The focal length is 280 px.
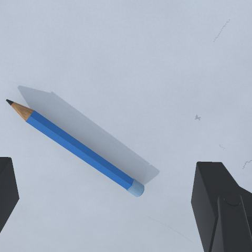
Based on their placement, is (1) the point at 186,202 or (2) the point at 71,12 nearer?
(2) the point at 71,12

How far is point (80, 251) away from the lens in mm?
223

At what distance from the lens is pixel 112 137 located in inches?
6.99

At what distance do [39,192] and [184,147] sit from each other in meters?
0.103

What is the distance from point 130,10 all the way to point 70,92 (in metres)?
0.056

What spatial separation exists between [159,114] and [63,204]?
95mm

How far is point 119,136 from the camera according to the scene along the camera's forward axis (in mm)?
177

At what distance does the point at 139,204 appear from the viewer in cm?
20.2

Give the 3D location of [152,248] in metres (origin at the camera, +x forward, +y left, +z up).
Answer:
(0.222, -0.021, -0.096)

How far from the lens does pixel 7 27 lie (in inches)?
5.85

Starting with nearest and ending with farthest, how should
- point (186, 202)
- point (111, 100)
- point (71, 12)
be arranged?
point (71, 12), point (111, 100), point (186, 202)

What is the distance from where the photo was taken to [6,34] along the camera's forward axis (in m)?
0.150

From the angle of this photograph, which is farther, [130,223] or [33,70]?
[130,223]

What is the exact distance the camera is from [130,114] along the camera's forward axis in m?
0.171

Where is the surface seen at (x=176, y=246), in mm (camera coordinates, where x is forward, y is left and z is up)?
(221, -40, -95)

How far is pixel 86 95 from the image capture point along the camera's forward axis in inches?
6.50

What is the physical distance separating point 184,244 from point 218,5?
0.172 meters
